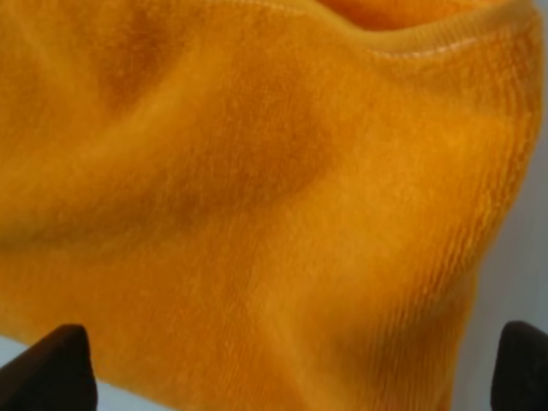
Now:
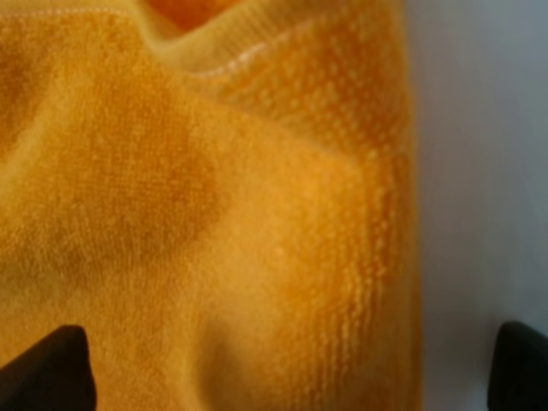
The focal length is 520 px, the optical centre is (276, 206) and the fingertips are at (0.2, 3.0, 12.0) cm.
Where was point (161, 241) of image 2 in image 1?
[267, 192]
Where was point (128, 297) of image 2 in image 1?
[225, 239]
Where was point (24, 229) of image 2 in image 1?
[153, 175]
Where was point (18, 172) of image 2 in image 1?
[150, 127]
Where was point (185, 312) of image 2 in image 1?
[278, 252]
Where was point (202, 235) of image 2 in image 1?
[306, 188]
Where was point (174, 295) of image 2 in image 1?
[268, 238]
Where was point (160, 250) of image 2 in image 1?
[264, 200]
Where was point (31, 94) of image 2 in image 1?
[161, 63]
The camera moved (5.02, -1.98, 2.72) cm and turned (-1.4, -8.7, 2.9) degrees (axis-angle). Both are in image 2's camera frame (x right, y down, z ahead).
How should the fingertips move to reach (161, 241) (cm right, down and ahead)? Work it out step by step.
In image 1: (267, 192)
Lens distortion: small
With the camera's turn undone = (267, 192) rotated by (1.4, 8.7, -2.9) degrees = (345, 178)
Parallax in x = 345 - 161 = 184 px
Pixels from centre = 345 - 276 = 69 px
Depth = (focal length * move right - pixels from centre * move ahead) / parallax = (520 * 5.02 - 69 * 2.72) / 184 = (2610.4 - 187.68) / 184 = 2422.72 / 184 = 13.2 cm
Right of the camera = (x - centre x) * depth / focal length = (161 - 276) * 13.2 / 520 = -2.9 cm
Down from the camera = (y - centre y) * depth / focal length = (241 - 206) * 13.2 / 520 = 0.9 cm
From the fingertips = (right, down, depth) - fingertips = (-2.9, 0.9, 13.2) - (0.2, 3.0, 12.0) = (-3.1, -2.1, 1.2) cm
Is that point where the fingertips would close? no
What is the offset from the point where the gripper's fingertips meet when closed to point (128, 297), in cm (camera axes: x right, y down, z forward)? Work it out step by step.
In image 1: (225, 239)
Lens distortion: small
With the camera's turn undone = (225, 239) rotated by (1.4, 8.7, -2.9) degrees = (306, 227)
Parallax in x = 306 - 128 = 178 px
Pixels from centre = 306 - 276 = 30 px
Depth = (focal length * move right - pixels from centre * move ahead) / parallax = (520 * 5.02 - 30 * 2.72) / 178 = (2610.4 - 81.6) / 178 = 2528.8 / 178 = 14.2 cm
Right of the camera = (x - centre x) * depth / focal length = (128 - 276) * 14.2 / 520 = -4.0 cm
Down from the camera = (y - centre y) * depth / focal length = (297 - 206) * 14.2 / 520 = 2.5 cm
From the fingertips = (right, down, depth) - fingertips = (-4.0, 2.5, 14.2) - (0.2, 3.0, 12.0) = (-4.2, -0.5, 2.2) cm
Is that point where the fingertips would close? no
